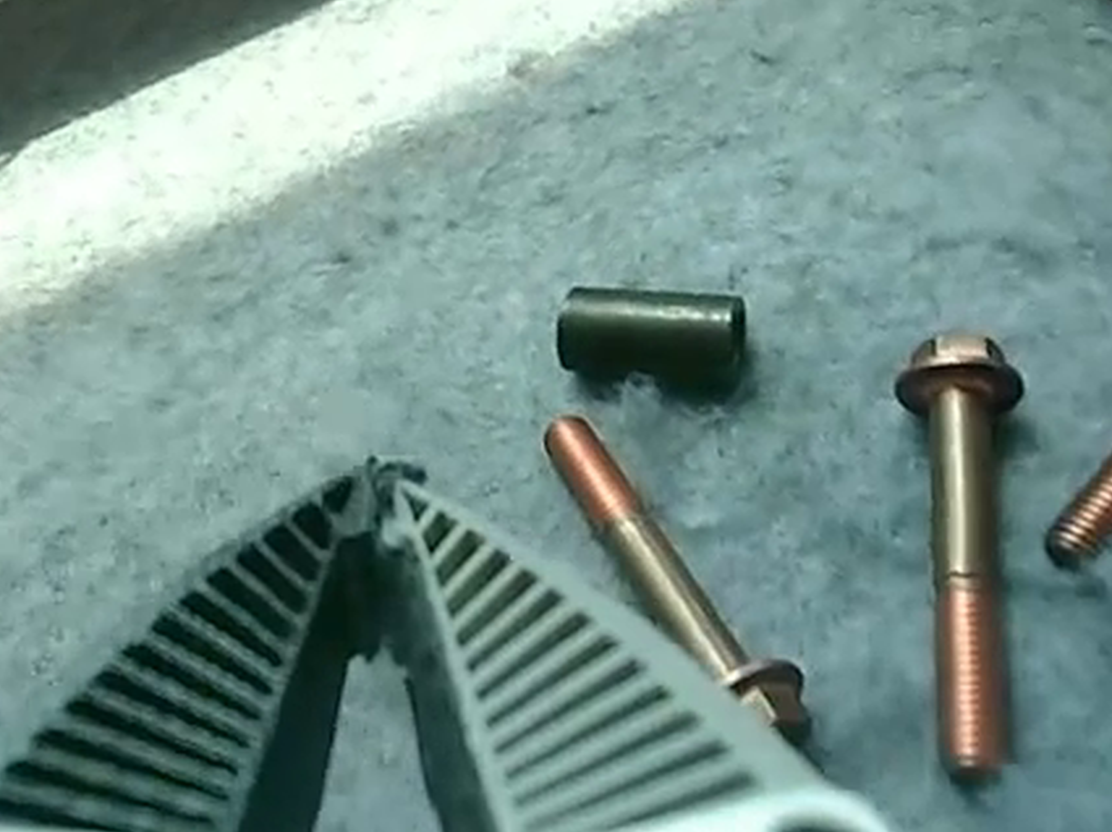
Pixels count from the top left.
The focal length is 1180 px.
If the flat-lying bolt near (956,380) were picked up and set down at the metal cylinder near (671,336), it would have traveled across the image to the left.
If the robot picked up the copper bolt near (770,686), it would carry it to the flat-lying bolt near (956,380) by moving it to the right in the frame.
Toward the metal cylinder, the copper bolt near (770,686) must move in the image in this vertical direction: up.
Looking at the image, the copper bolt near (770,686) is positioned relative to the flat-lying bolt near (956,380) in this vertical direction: down.
